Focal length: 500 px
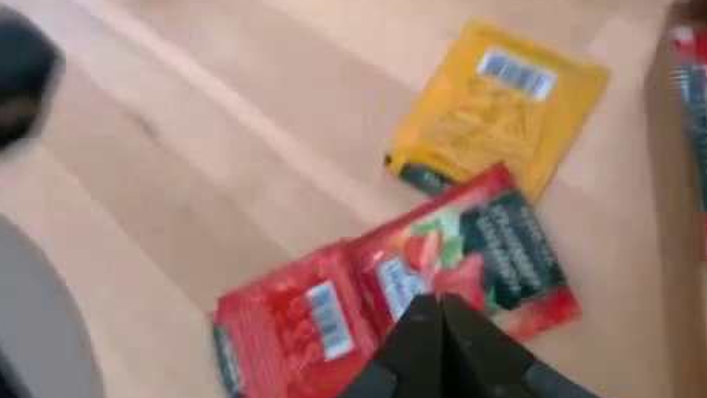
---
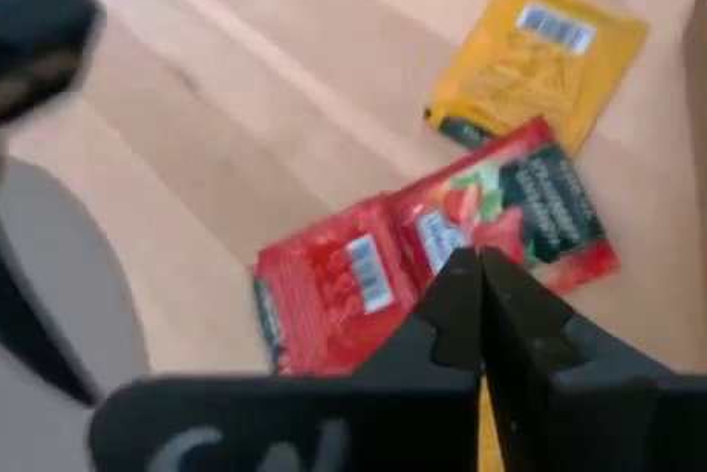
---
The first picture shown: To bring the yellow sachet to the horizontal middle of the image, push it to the left.
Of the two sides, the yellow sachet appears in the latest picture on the right.
